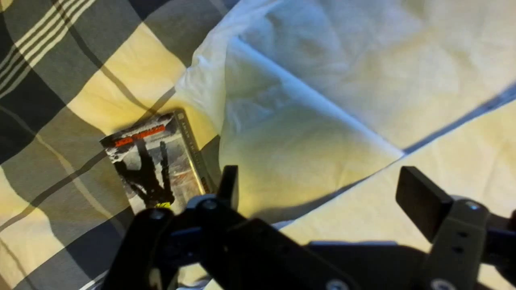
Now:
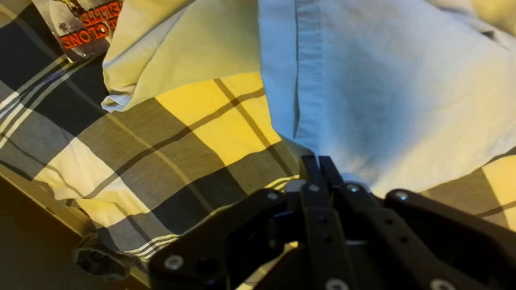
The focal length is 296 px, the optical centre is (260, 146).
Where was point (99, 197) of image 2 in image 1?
out of view
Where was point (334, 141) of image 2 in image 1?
out of view
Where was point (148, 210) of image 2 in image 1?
out of view
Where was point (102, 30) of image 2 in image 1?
hidden
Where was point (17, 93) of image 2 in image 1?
[92, 281]
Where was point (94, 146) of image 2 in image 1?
out of view
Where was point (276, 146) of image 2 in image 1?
out of view
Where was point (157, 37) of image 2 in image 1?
hidden
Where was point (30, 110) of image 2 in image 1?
out of view
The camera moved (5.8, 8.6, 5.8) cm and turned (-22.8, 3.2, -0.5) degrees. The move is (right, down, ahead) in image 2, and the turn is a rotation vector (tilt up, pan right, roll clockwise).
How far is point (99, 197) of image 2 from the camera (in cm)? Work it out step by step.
Match in image 1: out of view, so can't triangulate
Estimated depth ≈ 48.5 cm
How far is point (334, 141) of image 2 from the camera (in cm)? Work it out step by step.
Match in image 1: out of view, so can't triangulate
Estimated depth ≈ 18.9 cm
